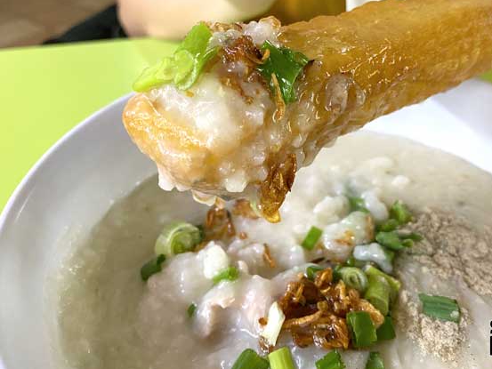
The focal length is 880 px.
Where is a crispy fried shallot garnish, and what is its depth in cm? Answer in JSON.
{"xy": [322, 310], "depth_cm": 25.1}
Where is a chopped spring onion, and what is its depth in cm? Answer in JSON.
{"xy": [180, 62], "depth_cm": 21.3}
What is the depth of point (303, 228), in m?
0.29
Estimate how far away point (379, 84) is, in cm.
23.8
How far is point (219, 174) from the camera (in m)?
0.21
